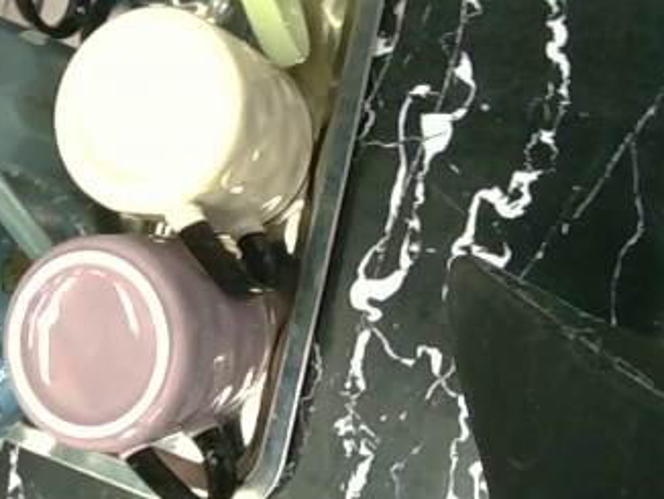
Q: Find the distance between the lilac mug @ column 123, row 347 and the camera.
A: Around 0.294 meters.
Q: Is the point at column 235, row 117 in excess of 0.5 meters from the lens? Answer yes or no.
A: no
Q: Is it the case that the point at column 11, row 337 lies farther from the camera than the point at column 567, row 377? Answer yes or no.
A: yes
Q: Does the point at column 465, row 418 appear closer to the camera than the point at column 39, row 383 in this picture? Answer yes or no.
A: no
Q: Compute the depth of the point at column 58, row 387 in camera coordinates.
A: Estimated at 0.300 meters.
